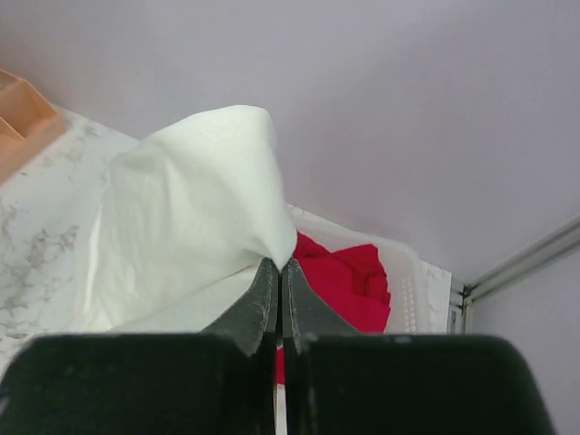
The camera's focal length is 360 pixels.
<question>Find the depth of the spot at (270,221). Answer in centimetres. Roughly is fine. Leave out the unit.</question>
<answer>15</answer>
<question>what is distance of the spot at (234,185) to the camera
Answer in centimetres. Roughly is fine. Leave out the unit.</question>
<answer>16</answer>
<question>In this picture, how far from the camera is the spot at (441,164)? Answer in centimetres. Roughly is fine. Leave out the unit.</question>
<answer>54</answer>
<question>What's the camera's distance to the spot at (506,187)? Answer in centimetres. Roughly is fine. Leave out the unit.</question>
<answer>53</answer>
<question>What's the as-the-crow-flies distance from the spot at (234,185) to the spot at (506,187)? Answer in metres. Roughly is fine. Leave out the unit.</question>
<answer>0.51</answer>
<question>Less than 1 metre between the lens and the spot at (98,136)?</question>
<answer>yep</answer>
